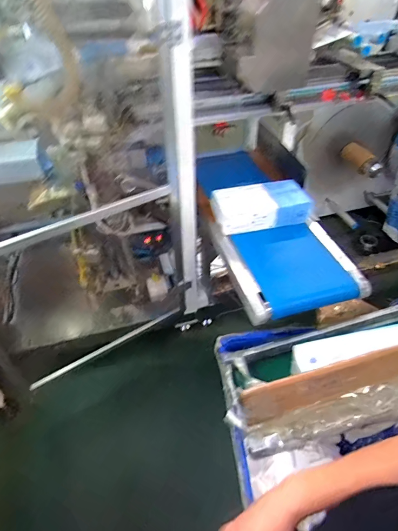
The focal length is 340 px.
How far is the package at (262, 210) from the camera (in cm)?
120.3
